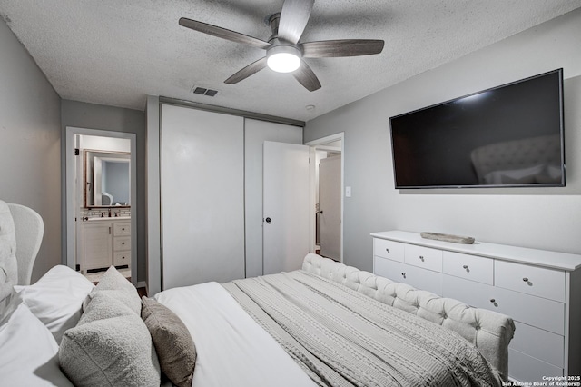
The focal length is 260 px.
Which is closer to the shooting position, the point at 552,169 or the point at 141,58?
the point at 552,169

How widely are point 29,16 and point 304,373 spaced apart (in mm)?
2706

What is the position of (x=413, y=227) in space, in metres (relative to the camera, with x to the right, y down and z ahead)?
(1.25, 0.35, 2.70)

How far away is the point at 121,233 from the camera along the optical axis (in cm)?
453

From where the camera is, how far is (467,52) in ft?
7.34

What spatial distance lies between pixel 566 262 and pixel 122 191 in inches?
231

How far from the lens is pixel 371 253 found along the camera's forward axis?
10.2 feet

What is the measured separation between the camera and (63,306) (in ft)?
3.84

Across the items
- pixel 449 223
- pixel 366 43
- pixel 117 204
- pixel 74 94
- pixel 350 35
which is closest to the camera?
pixel 366 43

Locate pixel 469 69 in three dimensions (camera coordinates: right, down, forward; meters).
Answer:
(1.53, -1.06, 2.26)

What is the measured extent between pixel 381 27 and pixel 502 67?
40.8 inches

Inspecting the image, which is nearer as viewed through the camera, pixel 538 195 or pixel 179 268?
pixel 538 195

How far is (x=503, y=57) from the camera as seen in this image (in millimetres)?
2062

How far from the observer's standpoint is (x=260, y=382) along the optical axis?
3.28 ft

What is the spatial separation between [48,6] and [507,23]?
121 inches

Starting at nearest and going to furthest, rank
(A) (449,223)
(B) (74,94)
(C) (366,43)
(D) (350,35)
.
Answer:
(C) (366,43), (D) (350,35), (A) (449,223), (B) (74,94)

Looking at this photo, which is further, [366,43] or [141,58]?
[141,58]

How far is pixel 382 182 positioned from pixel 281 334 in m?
2.18

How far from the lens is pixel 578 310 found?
1.54 meters

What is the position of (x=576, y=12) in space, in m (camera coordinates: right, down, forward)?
(1.87, -1.18, 1.73)

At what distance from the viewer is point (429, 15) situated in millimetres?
1790

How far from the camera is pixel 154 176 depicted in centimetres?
316

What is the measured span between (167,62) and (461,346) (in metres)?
2.92
